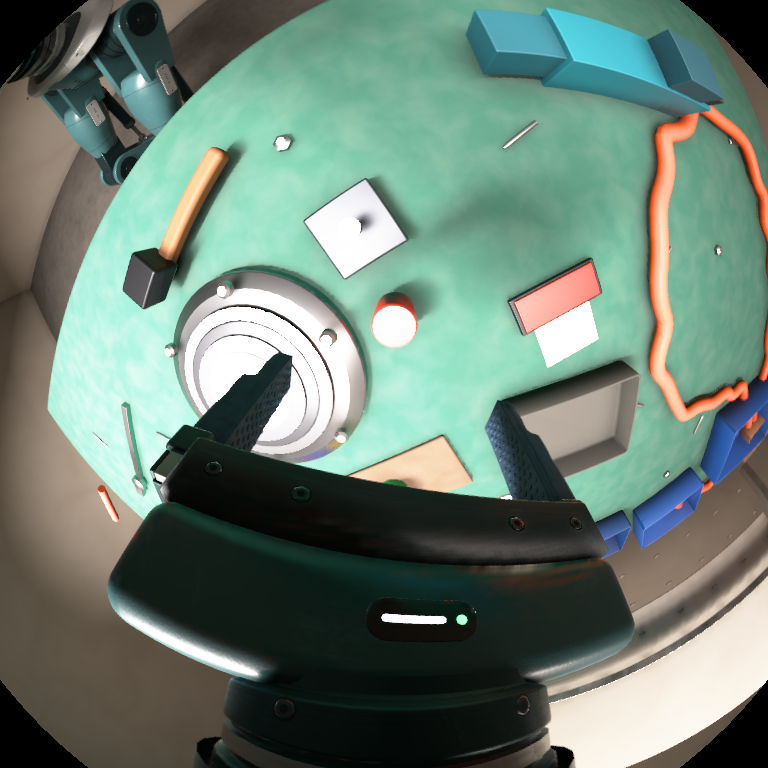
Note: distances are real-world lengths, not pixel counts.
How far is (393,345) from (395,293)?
2.59 inches

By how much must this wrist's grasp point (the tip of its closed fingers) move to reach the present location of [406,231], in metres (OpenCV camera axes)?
(0.019, -0.170, 0.134)

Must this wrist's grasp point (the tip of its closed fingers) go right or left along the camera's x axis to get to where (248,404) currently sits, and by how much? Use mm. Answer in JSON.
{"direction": "left", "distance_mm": 56}

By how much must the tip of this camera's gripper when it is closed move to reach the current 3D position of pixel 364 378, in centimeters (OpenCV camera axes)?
(-3.0, -1.2, 20.4)

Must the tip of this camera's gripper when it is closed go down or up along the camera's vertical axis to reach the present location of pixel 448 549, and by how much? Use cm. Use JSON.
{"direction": "down", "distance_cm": 2.8}

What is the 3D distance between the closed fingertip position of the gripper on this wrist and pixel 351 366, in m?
0.197

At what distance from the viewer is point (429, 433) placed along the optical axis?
0.417 meters

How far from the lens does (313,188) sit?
10.43 inches

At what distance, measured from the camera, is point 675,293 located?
27.6cm

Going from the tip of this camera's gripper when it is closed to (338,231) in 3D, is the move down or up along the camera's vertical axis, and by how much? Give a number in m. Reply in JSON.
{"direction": "up", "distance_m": 0.159}

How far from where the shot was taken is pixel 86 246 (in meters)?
0.893

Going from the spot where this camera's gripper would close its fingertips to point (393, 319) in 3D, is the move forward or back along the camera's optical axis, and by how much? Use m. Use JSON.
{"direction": "forward", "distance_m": 0.124}

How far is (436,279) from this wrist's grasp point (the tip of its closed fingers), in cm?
20.8

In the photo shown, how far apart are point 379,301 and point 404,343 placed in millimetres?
60

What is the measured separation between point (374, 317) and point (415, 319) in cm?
4.0

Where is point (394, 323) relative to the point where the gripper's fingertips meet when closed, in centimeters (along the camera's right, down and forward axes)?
(0.4, -6.4, 12.6)

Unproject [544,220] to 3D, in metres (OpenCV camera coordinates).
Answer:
(0.185, -0.188, 0.265)

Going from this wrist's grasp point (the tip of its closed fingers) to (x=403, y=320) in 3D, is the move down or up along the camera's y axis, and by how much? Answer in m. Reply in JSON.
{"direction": "up", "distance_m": 0.066}

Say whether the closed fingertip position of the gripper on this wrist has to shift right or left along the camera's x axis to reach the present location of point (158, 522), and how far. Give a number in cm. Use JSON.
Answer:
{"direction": "left", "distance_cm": 4.7}

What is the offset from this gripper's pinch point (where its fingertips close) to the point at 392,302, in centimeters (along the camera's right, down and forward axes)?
(0.2, -8.4, 12.1)
